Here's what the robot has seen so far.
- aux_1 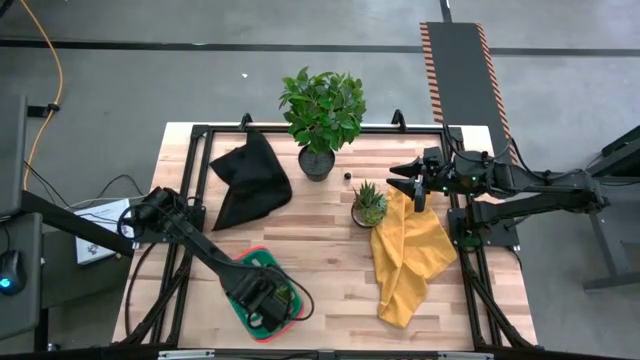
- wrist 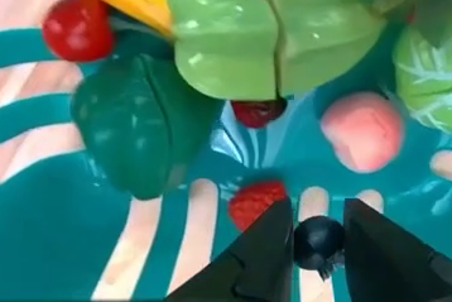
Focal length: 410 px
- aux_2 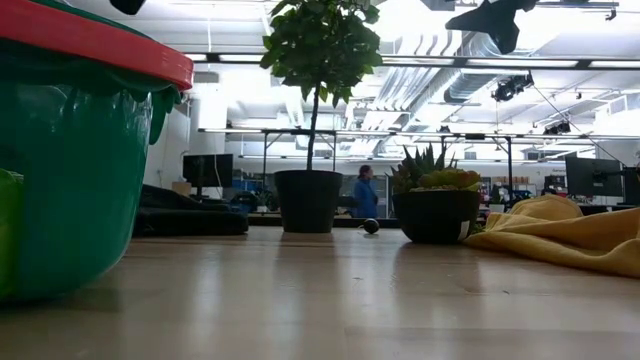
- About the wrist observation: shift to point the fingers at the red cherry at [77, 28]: Left: 87 millimeters, up: 46 millimeters
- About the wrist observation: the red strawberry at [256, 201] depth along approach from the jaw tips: 68 millimeters
